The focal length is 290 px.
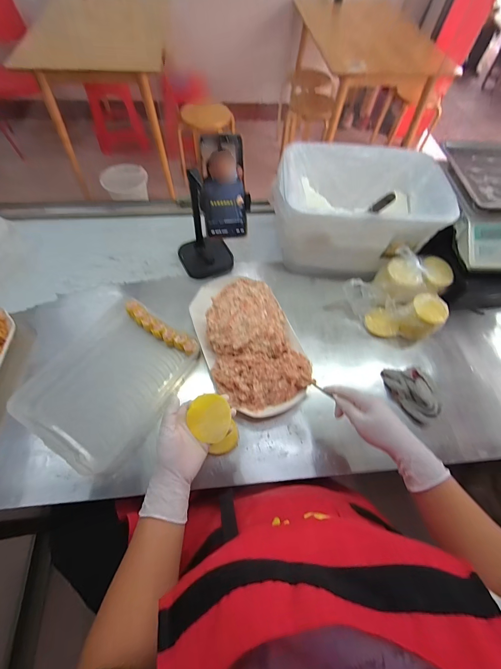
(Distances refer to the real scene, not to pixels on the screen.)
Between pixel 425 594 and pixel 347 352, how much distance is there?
47.2 cm

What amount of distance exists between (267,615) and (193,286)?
0.620 m

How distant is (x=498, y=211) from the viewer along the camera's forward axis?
0.614m

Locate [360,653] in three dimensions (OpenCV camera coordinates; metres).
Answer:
(0.072, 0.208, 0.188)

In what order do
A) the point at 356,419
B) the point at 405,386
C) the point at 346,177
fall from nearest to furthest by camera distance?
the point at 356,419, the point at 405,386, the point at 346,177

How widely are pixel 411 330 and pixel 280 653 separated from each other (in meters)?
0.615

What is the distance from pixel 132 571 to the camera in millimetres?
337

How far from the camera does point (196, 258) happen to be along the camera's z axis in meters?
0.730

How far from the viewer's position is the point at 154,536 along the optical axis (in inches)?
14.10

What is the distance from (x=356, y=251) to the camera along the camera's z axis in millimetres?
673

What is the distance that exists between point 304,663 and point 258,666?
29mm

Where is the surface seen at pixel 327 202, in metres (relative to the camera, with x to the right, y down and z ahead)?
(0.214, -0.367, 0.800)

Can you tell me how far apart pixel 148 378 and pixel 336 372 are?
0.392m

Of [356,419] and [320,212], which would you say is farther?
[320,212]

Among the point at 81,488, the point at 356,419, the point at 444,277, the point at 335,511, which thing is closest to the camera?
the point at 335,511

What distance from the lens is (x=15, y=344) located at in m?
0.585

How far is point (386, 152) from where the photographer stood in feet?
2.276

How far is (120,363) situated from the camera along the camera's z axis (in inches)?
23.30

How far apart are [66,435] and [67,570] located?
0.723 feet

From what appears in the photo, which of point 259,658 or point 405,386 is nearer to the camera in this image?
point 259,658

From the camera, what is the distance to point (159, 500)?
383mm

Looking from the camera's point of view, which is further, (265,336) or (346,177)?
(346,177)

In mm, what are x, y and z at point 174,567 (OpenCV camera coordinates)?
(-94, 290, 359)
